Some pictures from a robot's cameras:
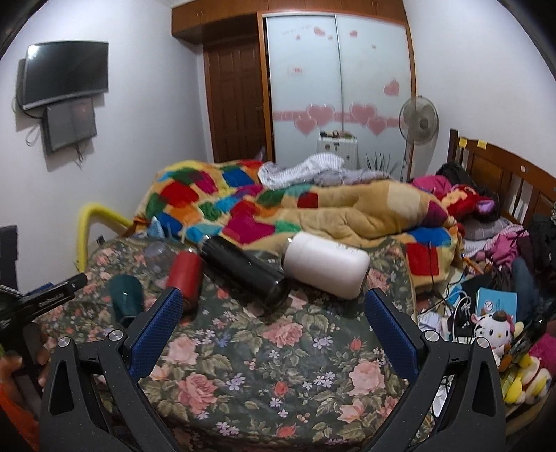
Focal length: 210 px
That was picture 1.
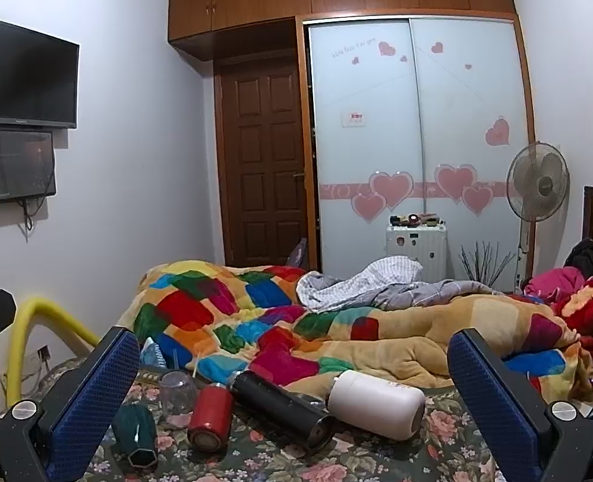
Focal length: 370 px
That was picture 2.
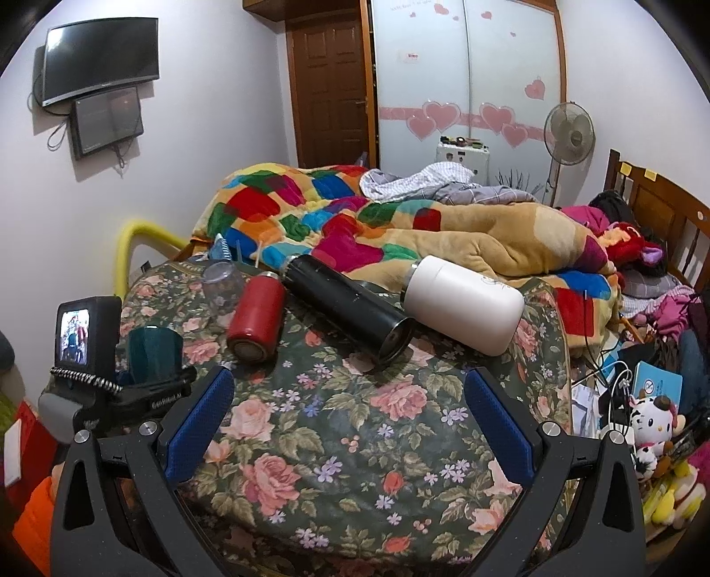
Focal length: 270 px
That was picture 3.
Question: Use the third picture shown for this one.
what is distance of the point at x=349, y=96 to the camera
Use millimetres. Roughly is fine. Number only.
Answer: 2140

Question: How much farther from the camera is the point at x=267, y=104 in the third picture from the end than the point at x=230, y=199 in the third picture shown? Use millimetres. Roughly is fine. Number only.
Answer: 1051

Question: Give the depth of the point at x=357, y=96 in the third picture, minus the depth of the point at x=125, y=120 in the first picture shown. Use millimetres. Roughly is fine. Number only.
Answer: 859

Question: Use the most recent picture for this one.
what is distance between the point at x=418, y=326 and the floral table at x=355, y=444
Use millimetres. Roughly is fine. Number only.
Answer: 170

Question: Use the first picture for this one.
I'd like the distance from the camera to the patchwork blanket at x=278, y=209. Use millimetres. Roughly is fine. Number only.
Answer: 807

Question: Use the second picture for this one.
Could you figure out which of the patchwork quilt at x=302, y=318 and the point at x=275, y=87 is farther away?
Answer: point at x=275, y=87

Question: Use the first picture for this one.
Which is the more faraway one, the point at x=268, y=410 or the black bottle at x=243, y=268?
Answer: black bottle at x=243, y=268

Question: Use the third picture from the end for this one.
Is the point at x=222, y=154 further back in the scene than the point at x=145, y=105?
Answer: yes

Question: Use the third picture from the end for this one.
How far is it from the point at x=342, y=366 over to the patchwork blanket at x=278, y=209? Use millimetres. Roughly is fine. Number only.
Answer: 631

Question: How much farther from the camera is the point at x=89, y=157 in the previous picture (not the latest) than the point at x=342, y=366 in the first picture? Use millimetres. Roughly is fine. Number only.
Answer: 1427

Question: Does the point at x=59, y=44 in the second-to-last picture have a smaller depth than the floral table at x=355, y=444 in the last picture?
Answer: no

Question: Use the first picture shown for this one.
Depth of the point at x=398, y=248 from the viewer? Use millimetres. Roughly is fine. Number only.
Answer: 480

